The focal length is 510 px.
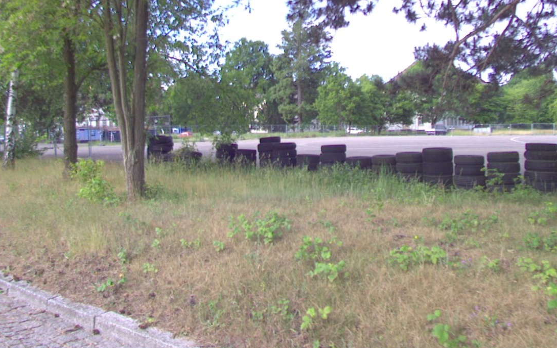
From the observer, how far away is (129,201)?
28.5ft

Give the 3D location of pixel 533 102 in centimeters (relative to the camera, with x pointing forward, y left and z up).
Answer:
(799, -401, 109)

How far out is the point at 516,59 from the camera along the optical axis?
7.84 metres

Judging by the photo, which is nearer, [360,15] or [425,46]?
[425,46]

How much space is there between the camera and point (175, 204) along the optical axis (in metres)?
7.99

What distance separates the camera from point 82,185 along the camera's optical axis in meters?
10.9

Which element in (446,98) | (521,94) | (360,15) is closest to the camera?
(521,94)

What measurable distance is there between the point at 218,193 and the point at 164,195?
120 centimetres

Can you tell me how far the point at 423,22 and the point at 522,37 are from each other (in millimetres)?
1700

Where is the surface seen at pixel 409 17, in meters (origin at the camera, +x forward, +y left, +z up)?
(8.89, -2.34, 2.71)

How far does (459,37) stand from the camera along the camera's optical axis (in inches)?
318

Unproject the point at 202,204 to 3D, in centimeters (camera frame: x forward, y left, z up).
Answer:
(806, 119, -46)

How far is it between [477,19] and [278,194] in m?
4.44

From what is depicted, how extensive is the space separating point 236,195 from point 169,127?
9.83 m

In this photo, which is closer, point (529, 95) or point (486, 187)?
point (529, 95)

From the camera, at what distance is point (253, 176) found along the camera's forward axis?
11108 millimetres

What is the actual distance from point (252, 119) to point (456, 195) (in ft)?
19.5

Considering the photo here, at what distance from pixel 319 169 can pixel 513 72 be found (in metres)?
5.14

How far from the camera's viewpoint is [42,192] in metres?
10.2

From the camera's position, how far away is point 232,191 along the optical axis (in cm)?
1024

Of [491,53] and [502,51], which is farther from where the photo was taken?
[491,53]

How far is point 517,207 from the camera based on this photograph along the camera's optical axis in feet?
24.1

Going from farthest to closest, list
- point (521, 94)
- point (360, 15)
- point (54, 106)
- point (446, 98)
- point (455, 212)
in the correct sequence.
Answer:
point (54, 106)
point (360, 15)
point (446, 98)
point (521, 94)
point (455, 212)
